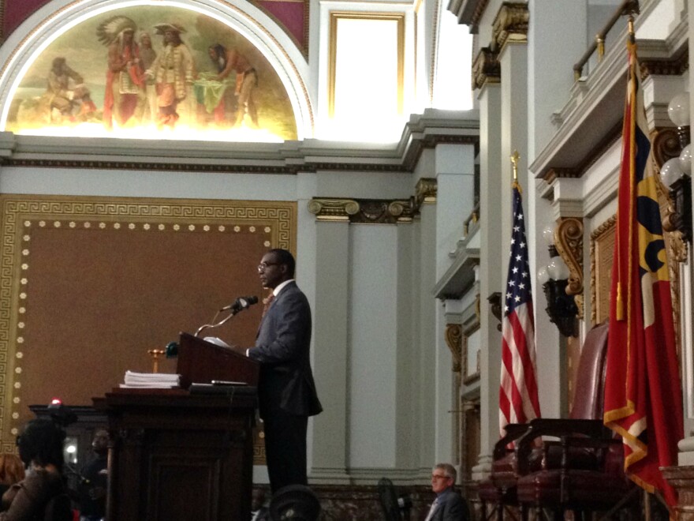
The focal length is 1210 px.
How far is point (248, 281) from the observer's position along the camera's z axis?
16.5 metres

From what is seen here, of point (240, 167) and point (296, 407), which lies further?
point (240, 167)

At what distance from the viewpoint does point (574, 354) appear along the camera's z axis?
8625 mm

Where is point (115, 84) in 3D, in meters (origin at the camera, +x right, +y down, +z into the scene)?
(-3.21, -2.44, 16.73)

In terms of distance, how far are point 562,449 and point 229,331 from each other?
10.3 metres

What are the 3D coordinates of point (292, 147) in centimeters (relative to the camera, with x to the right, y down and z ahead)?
(-74, -154, 1647)

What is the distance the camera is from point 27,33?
54.9 feet

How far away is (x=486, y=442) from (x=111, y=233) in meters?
8.32

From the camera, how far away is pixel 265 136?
16859 mm

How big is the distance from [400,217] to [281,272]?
10.1m

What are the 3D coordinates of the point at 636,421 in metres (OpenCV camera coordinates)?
(1.33, 0.74, 5.52)

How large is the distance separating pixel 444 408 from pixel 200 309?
3.68m

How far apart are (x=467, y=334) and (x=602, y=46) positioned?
23.3ft

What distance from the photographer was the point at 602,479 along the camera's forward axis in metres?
6.14

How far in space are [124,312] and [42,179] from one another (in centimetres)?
215

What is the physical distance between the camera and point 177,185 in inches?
654

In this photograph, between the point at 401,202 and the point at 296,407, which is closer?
the point at 296,407

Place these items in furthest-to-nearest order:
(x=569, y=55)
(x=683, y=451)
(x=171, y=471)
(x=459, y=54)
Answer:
(x=459, y=54), (x=569, y=55), (x=171, y=471), (x=683, y=451)

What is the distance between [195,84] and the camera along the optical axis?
16859mm

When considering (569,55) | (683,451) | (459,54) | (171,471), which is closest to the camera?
(683,451)

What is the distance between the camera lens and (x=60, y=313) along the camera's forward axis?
53.1ft

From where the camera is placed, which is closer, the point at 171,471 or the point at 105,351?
the point at 171,471

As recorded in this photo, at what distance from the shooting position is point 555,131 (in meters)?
8.86
